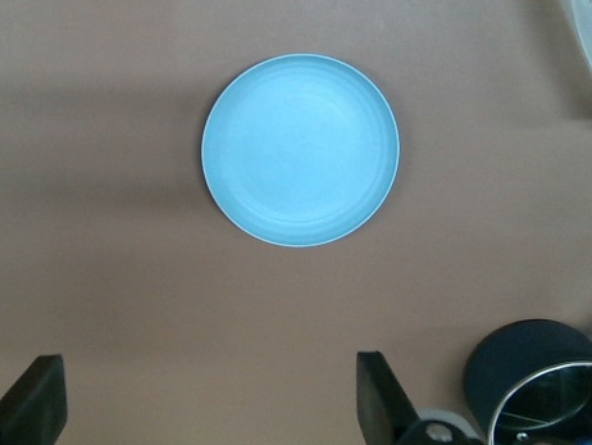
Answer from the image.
### What's the distance between the gripper's fingertips and the blue plate at (300, 139)?
0.374m

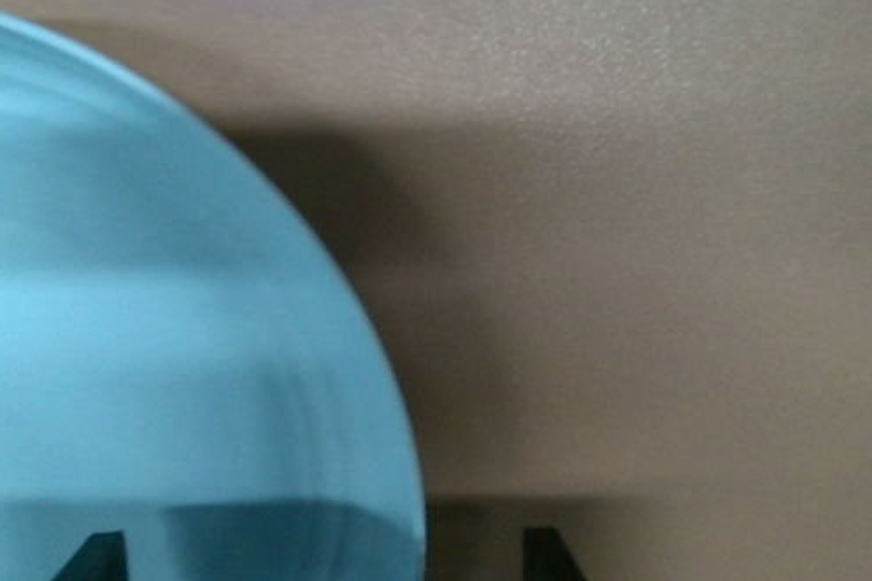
### What's the distance between the gripper's fingertips and the blue plate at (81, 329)?
0.076m

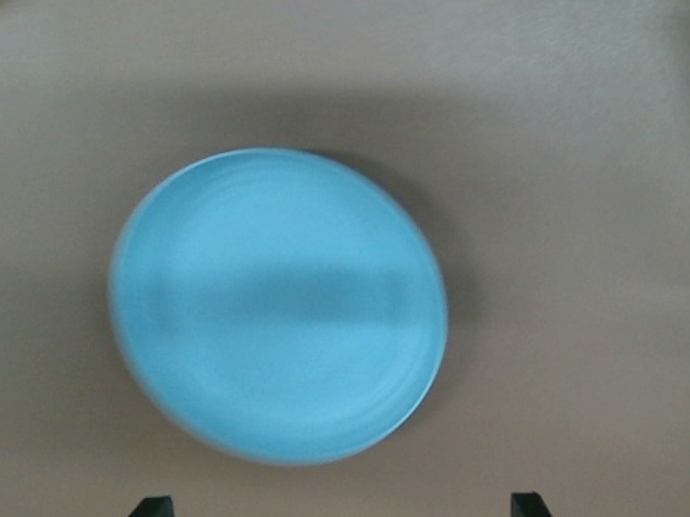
### What's the distance between the gripper's fingertips and the blue plate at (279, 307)?
0.206m

